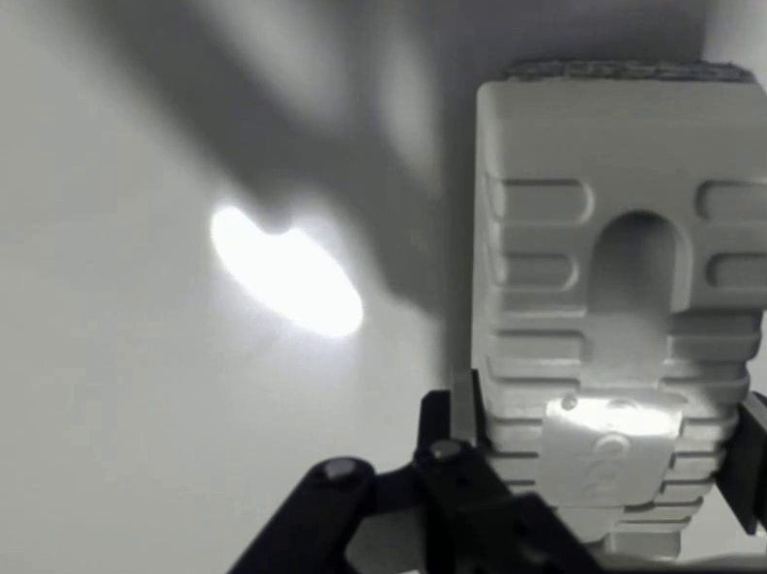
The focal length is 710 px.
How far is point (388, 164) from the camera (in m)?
0.160
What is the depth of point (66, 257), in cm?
16.2
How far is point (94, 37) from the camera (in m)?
0.132
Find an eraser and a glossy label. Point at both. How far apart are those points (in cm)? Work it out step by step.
Eraser: pixel (627, 290), depth: about 13.6 cm
Glossy label: pixel (614, 466), depth: about 15.5 cm
Offset in the image plane: about 3.7 cm
Depth offset = 15.5 - 13.6 = 1.9 cm
Distance = sqrt(offset in the image plane^2 + depth offset^2) = sqrt(3.7^2 + 1.9^2) = 4.2 cm
